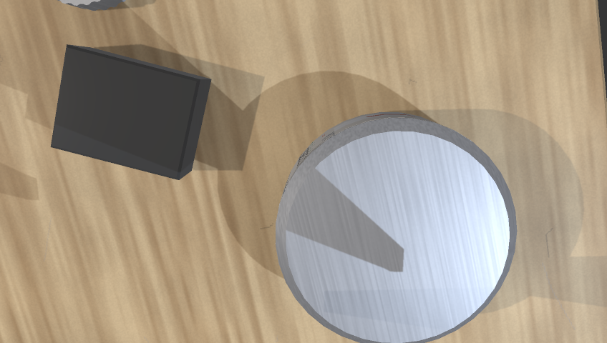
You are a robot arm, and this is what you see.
[request] Compare the depth of point (49, 143) and the can located at (394, 229). Which is farther?
(1) point (49, 143) (2) the can located at (394, 229)
[reply] 1
[request] How far from point (529, 238) is the block located at (129, 111)?
(1) 34.3 centimeters (2) 4.0 centimeters (3) 16.7 centimeters (4) 8.1 centimeters
[reply] 3
[request] What's the camera's distance to the block located at (129, 111)?
(1) 17.7 centimeters (2) 11.6 centimeters
[reply] 1
